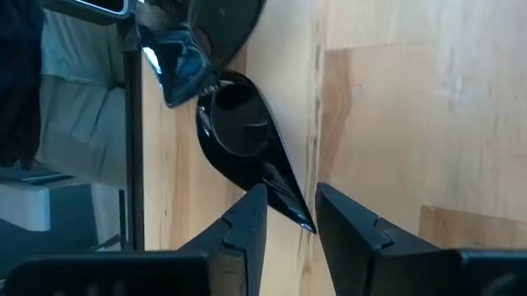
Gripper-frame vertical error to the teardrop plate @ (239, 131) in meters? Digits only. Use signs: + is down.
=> -0.017
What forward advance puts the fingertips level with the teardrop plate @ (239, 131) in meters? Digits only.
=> 0.033
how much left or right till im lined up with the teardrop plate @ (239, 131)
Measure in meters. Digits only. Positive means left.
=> 0.025
